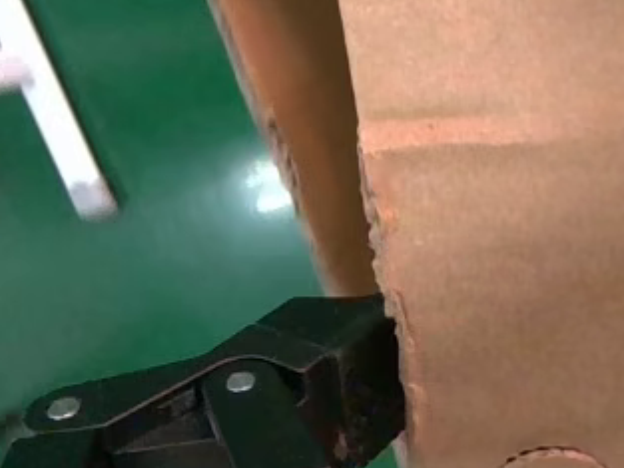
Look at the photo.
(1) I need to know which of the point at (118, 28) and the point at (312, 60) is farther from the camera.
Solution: the point at (118, 28)
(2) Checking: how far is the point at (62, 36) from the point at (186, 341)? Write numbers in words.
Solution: forty-nine centimetres
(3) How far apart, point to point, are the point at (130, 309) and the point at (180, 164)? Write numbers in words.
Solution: twenty-eight centimetres
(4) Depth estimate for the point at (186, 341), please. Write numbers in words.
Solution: one hundred forty-five centimetres
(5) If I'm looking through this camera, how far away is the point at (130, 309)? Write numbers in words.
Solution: one hundred forty-six centimetres
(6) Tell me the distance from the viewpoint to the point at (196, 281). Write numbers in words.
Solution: one hundred thirty-nine centimetres
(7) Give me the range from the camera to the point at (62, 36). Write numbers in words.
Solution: one hundred thirty-two centimetres
